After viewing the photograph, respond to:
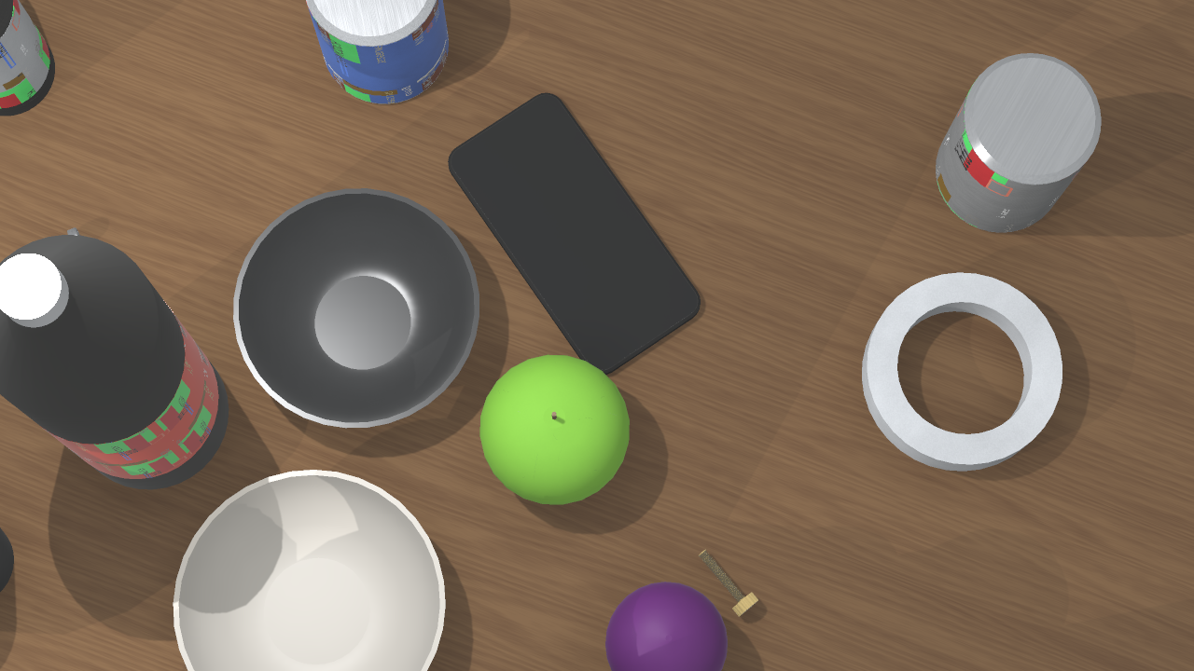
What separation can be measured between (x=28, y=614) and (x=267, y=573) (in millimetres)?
135

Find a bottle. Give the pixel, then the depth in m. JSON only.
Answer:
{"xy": [106, 363], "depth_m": 1.078}

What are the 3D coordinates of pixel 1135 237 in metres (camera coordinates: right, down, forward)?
(0.313, -0.057, 1.357)

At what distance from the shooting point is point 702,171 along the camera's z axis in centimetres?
136.3

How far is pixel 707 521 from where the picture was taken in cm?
131.9

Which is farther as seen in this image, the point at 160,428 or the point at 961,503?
the point at 961,503

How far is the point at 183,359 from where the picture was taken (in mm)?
1174

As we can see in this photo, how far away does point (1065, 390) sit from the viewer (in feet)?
4.39

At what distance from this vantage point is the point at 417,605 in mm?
1289

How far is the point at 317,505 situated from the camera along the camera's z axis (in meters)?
1.30

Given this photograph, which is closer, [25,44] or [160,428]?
[160,428]

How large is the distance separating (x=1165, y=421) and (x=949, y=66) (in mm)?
242

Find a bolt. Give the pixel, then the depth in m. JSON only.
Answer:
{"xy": [728, 584], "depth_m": 1.303}

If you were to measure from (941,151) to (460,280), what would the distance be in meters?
0.28

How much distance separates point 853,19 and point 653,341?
23.1 cm

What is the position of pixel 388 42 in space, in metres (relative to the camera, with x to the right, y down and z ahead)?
(-0.113, -0.159, 1.266)

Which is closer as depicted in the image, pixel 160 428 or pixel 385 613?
pixel 160 428

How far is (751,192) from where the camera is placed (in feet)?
4.46

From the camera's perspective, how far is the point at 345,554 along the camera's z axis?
1.31 m
